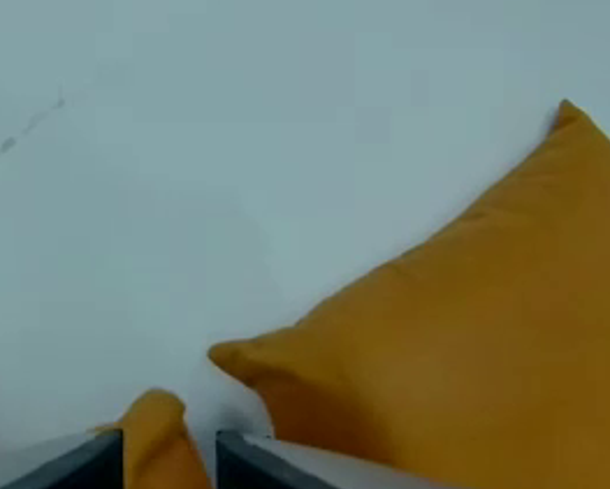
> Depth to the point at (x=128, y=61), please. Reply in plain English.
The distance from the camera to the point at (x=128, y=61) is 7in.
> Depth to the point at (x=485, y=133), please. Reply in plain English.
The distance from the camera to the point at (x=485, y=133) is 11in.
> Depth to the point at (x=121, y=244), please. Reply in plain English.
The distance from the camera to the point at (x=121, y=244) is 8in.
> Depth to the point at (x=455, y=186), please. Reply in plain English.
The distance from the camera to the point at (x=455, y=186) is 11in.
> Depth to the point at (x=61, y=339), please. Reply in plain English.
The distance from the camera to the point at (x=61, y=339) is 8in.
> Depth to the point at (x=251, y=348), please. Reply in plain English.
The distance from the camera to the point at (x=251, y=348) is 9in.
